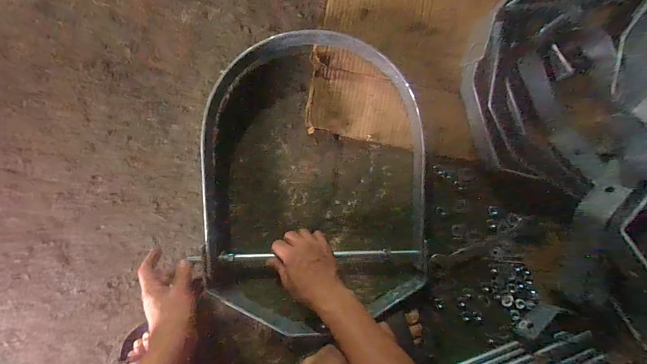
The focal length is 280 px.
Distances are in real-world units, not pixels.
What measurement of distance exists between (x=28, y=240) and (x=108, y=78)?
31.8cm

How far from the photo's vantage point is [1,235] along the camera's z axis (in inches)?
19.28

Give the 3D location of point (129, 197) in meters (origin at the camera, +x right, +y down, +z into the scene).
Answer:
(-0.346, 0.027, 0.502)

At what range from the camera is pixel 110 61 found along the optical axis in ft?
1.636

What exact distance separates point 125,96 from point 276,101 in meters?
0.267

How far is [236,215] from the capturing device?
0.515 meters

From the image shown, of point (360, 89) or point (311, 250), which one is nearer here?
point (311, 250)

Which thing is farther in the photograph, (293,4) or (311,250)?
(293,4)

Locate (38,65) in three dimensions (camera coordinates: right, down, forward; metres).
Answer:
(-0.500, -0.203, 0.493)

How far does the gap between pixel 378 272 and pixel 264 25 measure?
50.2cm

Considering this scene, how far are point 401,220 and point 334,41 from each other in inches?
13.30

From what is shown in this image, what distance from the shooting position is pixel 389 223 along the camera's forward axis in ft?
1.714

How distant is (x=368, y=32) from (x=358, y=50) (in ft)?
0.187

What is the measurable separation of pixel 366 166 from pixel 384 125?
8.2 centimetres

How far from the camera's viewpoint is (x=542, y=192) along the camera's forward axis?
542 mm

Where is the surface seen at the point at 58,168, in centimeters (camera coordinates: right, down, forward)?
(-46.5, -2.4, 49.4)

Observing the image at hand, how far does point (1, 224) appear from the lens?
48.8 centimetres

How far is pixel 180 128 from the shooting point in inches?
19.70

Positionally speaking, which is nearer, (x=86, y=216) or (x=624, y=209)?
(x=624, y=209)

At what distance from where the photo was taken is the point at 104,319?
50.7 centimetres

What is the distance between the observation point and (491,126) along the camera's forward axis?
1.557 ft
